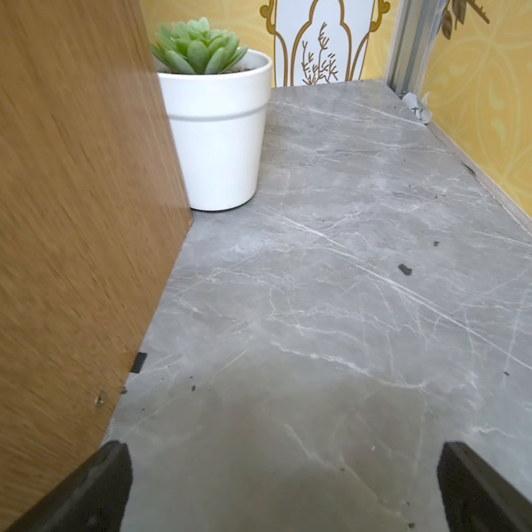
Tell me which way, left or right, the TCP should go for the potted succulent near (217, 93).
left

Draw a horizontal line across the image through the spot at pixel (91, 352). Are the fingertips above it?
no

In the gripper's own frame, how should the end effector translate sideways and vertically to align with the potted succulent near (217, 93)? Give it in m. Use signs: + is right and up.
(-0.038, 0.088)

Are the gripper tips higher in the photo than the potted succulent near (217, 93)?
no

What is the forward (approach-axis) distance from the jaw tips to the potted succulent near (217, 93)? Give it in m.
0.154

